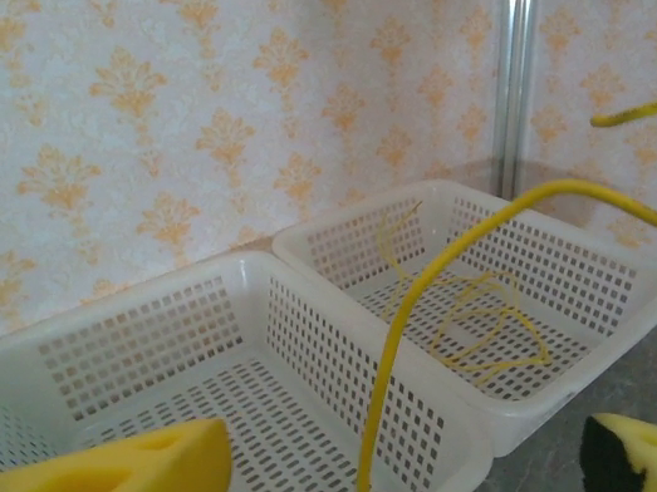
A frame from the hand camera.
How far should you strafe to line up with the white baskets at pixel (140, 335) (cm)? 24.7 cm to the left.
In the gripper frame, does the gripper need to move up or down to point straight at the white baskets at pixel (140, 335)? Down.
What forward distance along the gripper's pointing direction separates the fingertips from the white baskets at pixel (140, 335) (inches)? 12.3 in.
